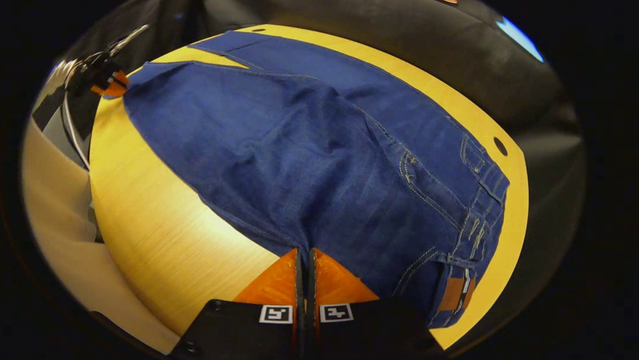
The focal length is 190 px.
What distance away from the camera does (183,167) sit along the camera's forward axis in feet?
0.541

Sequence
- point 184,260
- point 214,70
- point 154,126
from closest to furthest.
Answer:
point 184,260 → point 154,126 → point 214,70

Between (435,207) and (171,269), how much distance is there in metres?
0.286

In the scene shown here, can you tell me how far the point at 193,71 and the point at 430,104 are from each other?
451mm

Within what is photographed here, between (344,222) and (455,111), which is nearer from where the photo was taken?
(344,222)

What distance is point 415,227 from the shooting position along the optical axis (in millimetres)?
167

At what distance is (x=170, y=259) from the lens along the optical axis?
12.5cm

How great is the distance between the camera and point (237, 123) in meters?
0.199

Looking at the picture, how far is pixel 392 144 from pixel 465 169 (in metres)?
0.130

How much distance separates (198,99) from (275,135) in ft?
0.509

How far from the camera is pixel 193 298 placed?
112 millimetres

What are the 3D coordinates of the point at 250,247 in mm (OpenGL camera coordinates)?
(-58, -67, -144)

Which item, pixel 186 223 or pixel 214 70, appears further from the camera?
pixel 214 70

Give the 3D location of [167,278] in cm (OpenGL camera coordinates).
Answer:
(-14.7, -11.4, -11.5)

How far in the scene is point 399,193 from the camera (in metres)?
0.183

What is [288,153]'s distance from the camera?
0.608 ft

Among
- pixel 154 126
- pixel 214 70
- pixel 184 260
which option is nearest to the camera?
pixel 184 260

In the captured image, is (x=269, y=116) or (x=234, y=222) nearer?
(x=234, y=222)

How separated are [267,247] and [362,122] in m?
0.188

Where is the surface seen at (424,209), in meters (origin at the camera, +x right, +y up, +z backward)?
(0.112, -0.036, -0.177)

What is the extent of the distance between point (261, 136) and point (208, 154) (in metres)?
0.063

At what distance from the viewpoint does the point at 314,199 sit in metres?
0.165

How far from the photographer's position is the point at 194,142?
180mm
